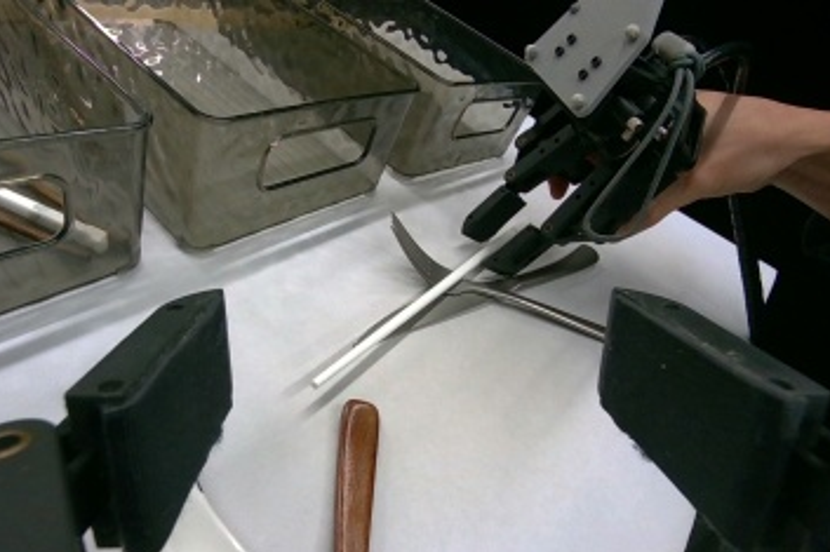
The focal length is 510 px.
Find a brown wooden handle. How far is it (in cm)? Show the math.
Location: (360, 416)
Endpoints: (336, 480), (373, 483)
Size in pixels = sqrt((373 - 336)^2 + (483 - 480)^2) = 37 px
True size ≈ 1.4 cm
Depth = focal length * true size / size in pixels = 510 * 1.4 / 37 = 19.3 cm
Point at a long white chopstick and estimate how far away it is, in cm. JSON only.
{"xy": [492, 245], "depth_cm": 33.4}
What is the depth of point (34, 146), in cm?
16.1
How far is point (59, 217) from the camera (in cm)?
23.4
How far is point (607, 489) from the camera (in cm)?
23.5
